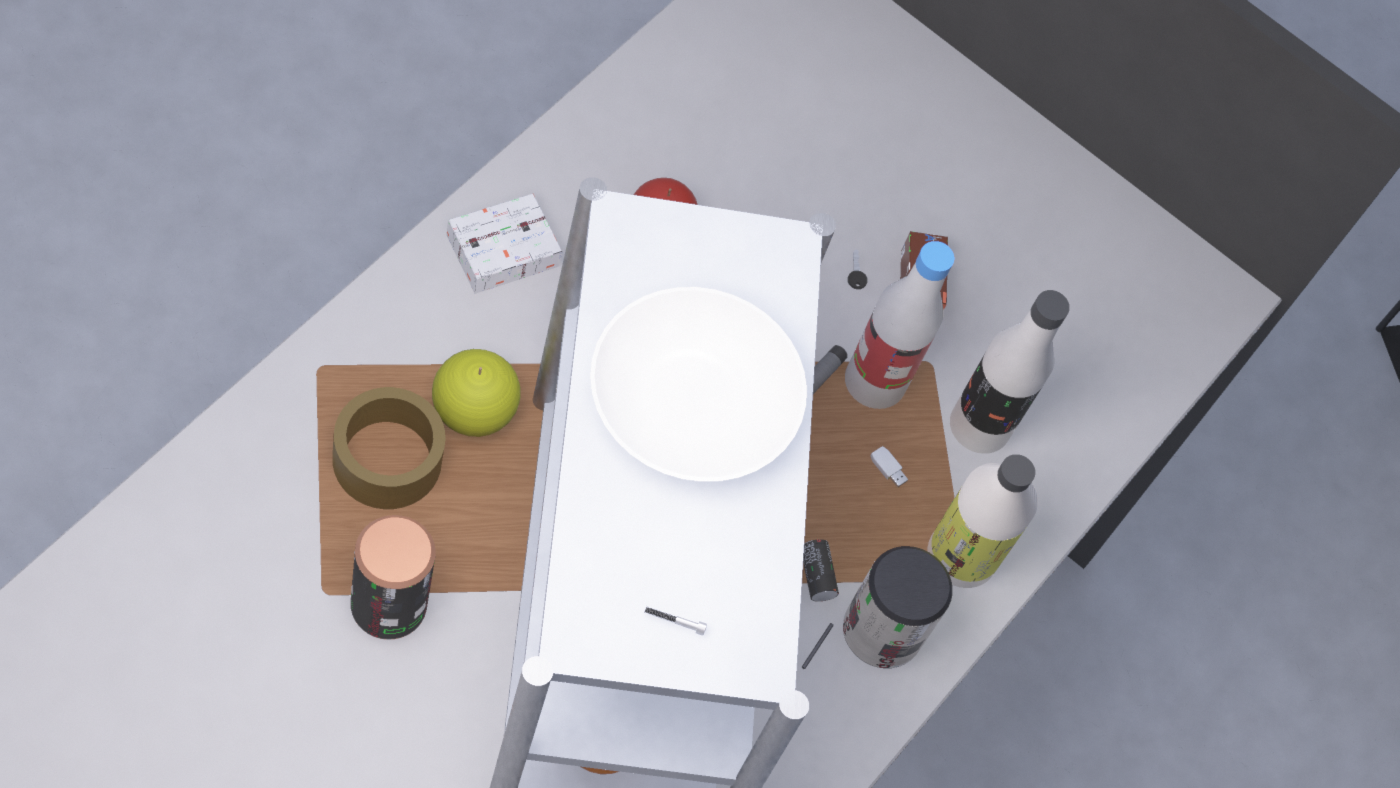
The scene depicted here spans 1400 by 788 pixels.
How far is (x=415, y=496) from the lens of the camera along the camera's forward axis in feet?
6.75

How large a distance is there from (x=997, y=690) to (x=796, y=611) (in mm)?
1186

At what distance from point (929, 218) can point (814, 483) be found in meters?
0.32

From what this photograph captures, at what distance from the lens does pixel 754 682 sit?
165.4 centimetres

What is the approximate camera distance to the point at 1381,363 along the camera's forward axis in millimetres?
3131

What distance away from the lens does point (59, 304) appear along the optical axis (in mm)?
2848

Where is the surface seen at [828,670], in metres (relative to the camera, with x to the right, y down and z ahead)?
(0.114, 0.245, 2.063)

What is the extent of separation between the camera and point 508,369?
2.08 m

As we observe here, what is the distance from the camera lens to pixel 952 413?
219.4 centimetres

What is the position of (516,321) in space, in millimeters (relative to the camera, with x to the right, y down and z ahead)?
(-171, -68, 2173)

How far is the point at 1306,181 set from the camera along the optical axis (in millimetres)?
2195

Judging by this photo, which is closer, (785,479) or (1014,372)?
(785,479)

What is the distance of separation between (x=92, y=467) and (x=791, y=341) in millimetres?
1255

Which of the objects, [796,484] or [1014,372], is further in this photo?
[1014,372]

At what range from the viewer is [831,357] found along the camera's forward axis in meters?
2.19

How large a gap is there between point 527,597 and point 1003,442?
0.48 m

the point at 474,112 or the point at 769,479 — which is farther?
the point at 474,112
